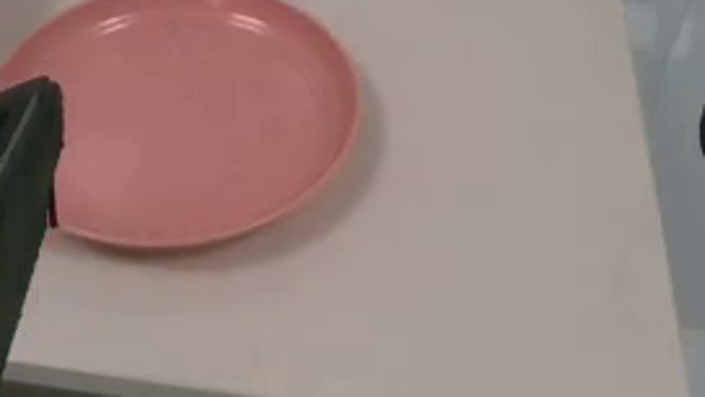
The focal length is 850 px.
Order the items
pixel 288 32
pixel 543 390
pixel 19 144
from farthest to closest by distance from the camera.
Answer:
1. pixel 288 32
2. pixel 543 390
3. pixel 19 144

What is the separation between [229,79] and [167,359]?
6.41 inches

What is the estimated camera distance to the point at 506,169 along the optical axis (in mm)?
425

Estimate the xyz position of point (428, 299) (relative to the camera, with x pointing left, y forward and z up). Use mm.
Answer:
(-33, 369, -42)

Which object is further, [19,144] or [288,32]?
[288,32]

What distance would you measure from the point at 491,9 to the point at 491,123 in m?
0.10

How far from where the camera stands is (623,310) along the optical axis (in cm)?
37.6

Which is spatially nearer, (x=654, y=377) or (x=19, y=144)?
(x=19, y=144)

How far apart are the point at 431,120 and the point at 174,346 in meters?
0.18

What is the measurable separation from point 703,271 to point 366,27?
856 millimetres

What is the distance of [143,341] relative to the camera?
340 mm

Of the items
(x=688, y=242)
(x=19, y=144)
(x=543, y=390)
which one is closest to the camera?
(x=19, y=144)

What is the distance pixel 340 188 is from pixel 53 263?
134 mm

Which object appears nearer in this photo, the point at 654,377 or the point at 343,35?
the point at 654,377

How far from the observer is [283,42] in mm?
445

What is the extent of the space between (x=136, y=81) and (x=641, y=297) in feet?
0.87

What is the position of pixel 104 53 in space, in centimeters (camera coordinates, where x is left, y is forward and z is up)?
(12.9, 43.4, 7.7)

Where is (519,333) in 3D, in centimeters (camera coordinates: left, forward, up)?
(-7.0, 36.3, -5.5)

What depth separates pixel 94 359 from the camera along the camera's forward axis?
1.090ft

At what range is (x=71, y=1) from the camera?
0.48 meters

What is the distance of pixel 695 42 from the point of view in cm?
89.3

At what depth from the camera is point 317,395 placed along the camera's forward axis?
0.33 m

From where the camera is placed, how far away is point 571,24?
0.50 m
